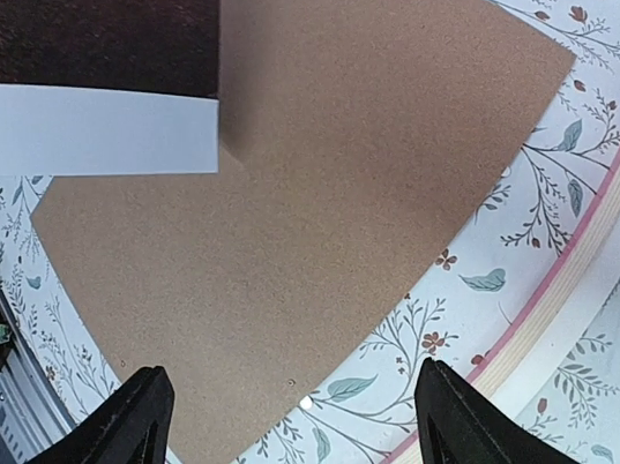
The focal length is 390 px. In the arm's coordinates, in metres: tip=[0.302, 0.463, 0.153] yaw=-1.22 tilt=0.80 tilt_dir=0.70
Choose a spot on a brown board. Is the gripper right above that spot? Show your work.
Brown board: pixel (382, 90)
Spot straight below the gripper: (370, 336)
Gap right in the picture ≈ 0.021 m
Gap up in the picture ≈ 0.157 m
Picture right, in the arm's axes = (cos(yaw), sin(yaw)) = (cos(-1.22), sin(-1.22)) = (0.344, -0.939)
Picture up, in the arm's axes = (-sin(yaw), cos(yaw)) = (0.939, 0.344)
Move = gap right × picture right + gap up × picture up = 0.021 × (0.344, -0.939) + 0.157 × (0.939, 0.344) = (0.155, 0.034) m
Goal = tip + move = (0.302, 0.463) + (0.155, 0.034) = (0.457, 0.497) m
Distance to move = √(0.155² + 0.034²) = 0.159 m
Lined up (within 0.02 m)? 0.159 ≥ 0.02, so no
